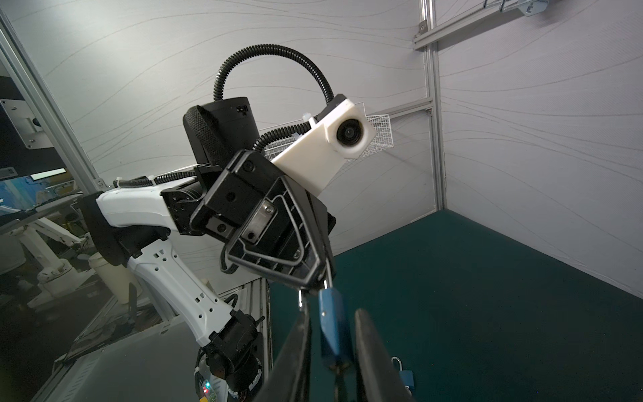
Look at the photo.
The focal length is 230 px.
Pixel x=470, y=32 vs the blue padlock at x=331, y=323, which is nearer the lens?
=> The blue padlock at x=331, y=323
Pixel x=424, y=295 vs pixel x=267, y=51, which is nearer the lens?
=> Pixel x=267, y=51
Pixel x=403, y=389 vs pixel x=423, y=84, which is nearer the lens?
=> Pixel x=403, y=389
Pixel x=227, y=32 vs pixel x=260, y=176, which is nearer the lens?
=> Pixel x=260, y=176
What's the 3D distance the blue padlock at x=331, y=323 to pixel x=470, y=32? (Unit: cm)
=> Approx. 78.9 cm
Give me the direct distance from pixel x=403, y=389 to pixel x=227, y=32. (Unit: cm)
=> Approx. 74.6 cm
